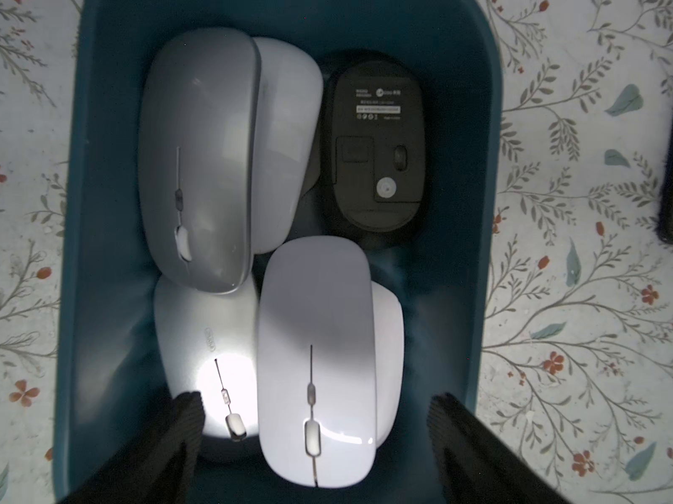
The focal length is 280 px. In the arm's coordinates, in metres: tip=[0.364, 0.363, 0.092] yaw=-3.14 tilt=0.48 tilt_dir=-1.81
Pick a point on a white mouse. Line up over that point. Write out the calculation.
White mouse: at (316, 349)
Where the gripper would land: (313, 368)
Error right in the picture ~ 0.001 m
Error up in the picture ~ 0.008 m
Picture right, in the arm's axes = (cos(yaw), sin(yaw)) = (cos(-3.14), sin(-3.14)) = (-1.000, -0.002)
Picture up, in the arm's axes = (-sin(yaw), cos(yaw)) = (0.002, -1.000)
Move = error right * picture right + error up * picture up = 0.001 * (-1.000, -0.002) + 0.008 * (0.002, -1.000) = (-0.001, -0.008) m
New position = tip + move = (0.364, 0.363) + (-0.001, -0.008) = (0.363, 0.355) m
Length of the move = sqrt((-0.001)**2 + (-0.008)**2) = 0.008 m
Lined up before the move (within 0.02 m)? 0.008 < 0.02, so yes
